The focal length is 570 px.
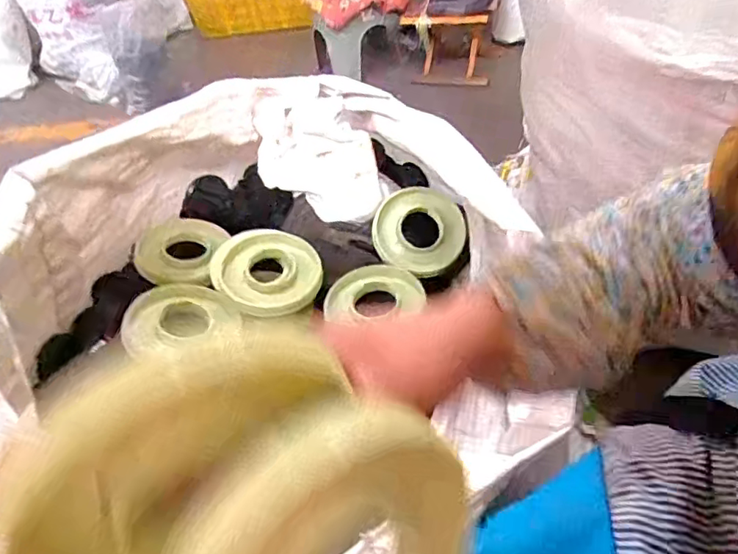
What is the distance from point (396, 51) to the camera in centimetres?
243.8

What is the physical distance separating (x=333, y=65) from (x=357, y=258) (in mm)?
1992

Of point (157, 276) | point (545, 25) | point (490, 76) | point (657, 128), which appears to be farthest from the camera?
point (490, 76)

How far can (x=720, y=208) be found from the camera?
27.6cm

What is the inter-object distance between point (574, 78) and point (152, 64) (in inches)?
81.11

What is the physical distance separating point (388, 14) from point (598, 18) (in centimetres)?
192.5

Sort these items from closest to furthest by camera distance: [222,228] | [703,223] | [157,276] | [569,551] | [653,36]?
[703,223]
[569,551]
[653,36]
[157,276]
[222,228]

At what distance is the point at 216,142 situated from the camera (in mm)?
817

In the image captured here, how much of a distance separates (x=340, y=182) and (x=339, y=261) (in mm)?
134

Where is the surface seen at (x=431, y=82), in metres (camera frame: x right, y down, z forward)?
(0.257, -0.798, 2.268)

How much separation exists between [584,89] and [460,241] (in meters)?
0.27

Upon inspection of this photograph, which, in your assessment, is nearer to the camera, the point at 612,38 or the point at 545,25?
the point at 612,38

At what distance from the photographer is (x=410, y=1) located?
7.506 ft

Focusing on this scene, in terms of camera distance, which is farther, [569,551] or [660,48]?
[660,48]

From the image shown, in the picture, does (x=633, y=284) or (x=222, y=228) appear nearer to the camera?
(x=633, y=284)

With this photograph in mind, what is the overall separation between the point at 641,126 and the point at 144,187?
0.72 metres

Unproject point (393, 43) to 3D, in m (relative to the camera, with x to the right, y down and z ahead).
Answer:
(0.111, -1.024, 2.429)

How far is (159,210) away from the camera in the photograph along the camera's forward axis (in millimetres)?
945

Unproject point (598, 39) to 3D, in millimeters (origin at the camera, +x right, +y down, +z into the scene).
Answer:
(260, -269, 607)

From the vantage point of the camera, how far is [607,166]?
2.362 feet

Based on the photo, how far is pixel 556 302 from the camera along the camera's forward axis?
30.5 cm

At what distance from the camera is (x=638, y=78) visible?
589 mm

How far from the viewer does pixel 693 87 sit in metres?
0.55
